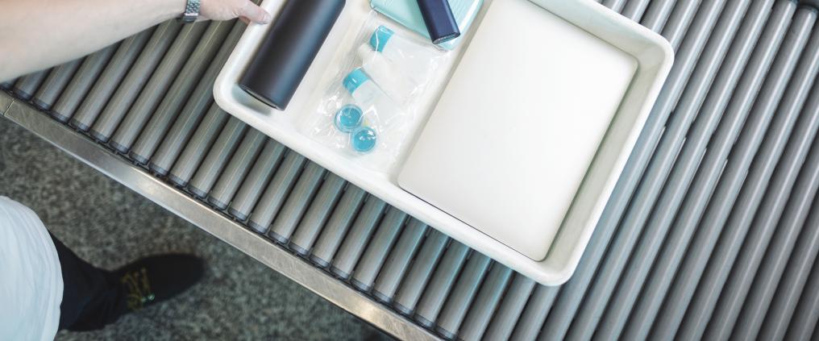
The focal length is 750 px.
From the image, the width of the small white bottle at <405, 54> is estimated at 1.6 in.
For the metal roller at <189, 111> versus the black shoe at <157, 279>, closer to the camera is the metal roller.
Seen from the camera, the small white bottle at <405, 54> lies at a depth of 41.2 in.
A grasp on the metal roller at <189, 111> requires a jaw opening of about 1.3 in.
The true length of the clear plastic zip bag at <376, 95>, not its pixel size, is 7.4 in.
